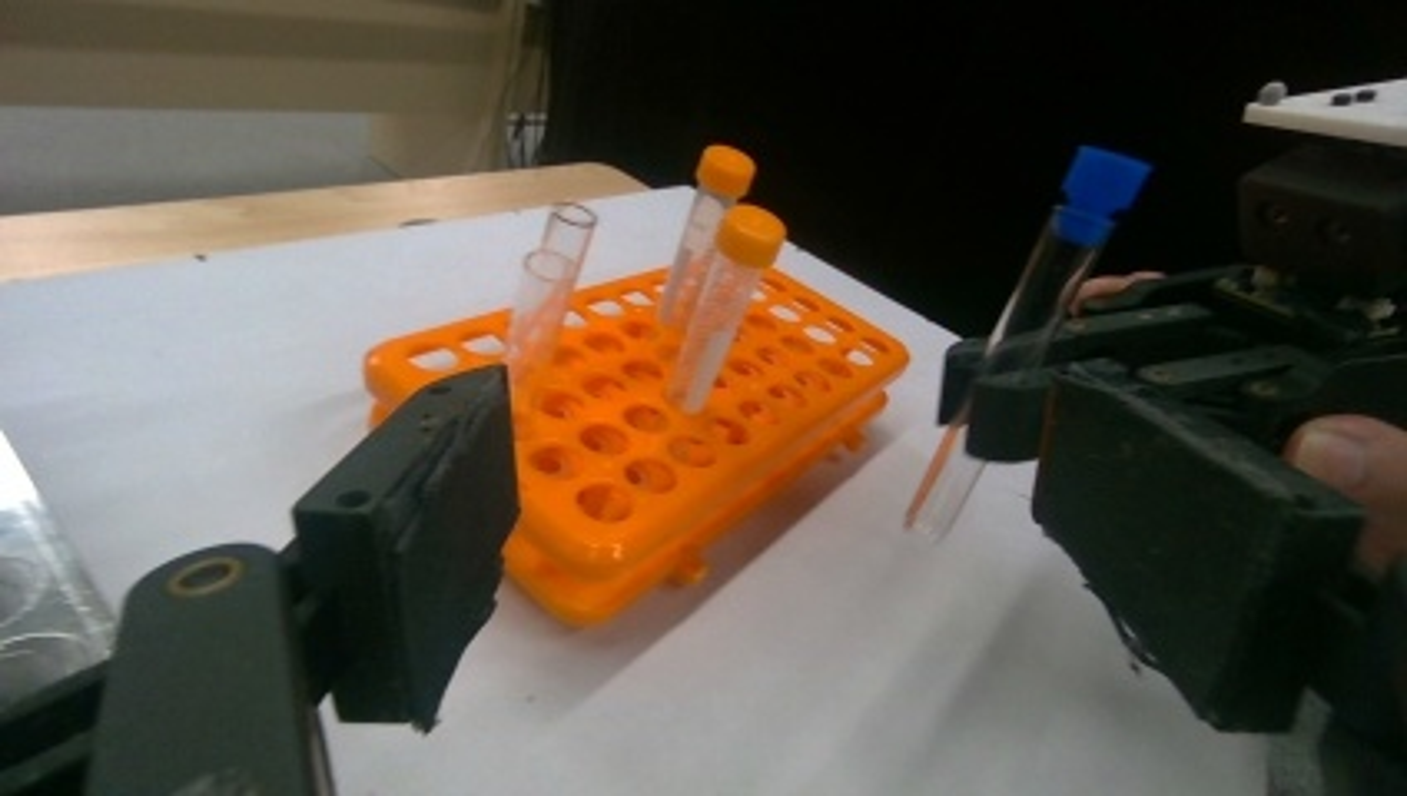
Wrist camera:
To pick up the orange cap at pixel 748,240, how wide is it across? Report lengths in millimetres. A rough figure will do. Just the number. 20
To pick up the blue cap at pixel 1106,174, how wide is it across? Report lengths in millimetres. A rough figure will do. Just the number. 14
